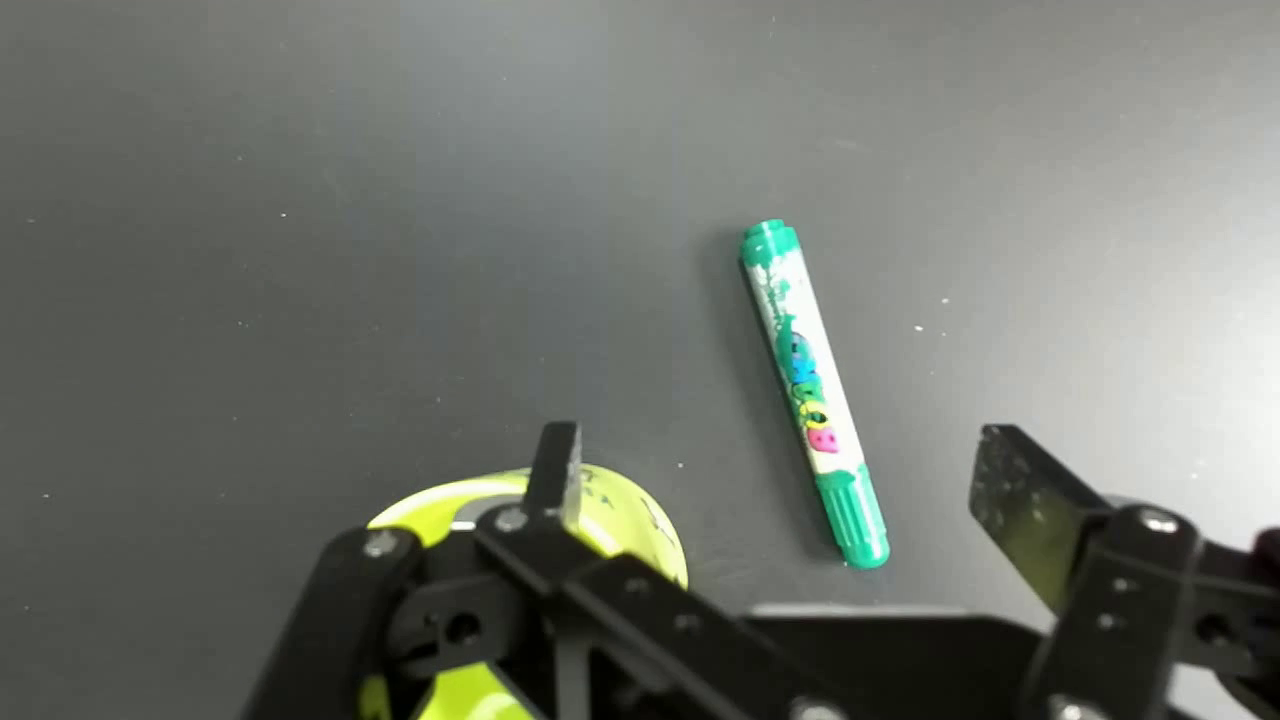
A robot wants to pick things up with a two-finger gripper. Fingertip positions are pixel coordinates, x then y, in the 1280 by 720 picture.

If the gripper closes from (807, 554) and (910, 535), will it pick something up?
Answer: No

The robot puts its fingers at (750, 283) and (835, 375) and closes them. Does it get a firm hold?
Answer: No

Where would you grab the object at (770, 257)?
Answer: [[758, 410], [870, 378]]

